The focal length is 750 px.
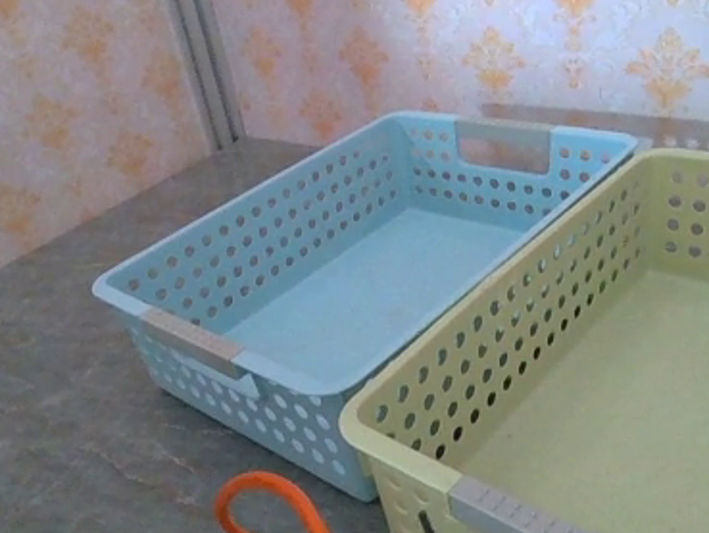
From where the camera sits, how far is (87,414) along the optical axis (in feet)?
1.555

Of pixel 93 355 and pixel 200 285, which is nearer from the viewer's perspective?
pixel 200 285

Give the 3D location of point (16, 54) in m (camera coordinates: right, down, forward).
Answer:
(-0.312, -0.194, 0.707)

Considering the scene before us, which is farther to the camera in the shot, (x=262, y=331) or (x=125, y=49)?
(x=125, y=49)

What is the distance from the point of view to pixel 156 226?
2.339 feet

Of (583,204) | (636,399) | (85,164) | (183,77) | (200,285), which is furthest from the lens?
(183,77)

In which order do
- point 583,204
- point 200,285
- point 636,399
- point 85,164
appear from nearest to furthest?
point 636,399 < point 583,204 < point 200,285 < point 85,164

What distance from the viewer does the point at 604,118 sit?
1.933 ft

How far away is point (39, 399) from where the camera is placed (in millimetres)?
499

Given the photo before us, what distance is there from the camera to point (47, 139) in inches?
29.28

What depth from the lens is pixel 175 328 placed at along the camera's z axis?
38.4 centimetres

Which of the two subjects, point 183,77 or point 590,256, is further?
point 183,77

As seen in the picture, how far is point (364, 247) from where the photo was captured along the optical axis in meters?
0.593

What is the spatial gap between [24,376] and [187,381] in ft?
0.543

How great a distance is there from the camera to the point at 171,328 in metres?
0.384

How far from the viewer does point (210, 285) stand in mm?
505

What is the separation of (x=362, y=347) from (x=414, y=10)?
0.326m

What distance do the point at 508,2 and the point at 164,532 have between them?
1.510 feet

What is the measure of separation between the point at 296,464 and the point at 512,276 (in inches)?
5.92

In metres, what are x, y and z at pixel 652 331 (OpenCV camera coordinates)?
(0.174, 0.039, 0.437)

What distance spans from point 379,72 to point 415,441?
452 millimetres

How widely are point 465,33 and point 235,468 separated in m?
0.411

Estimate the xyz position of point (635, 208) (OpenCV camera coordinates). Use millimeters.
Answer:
(172, -35, 463)
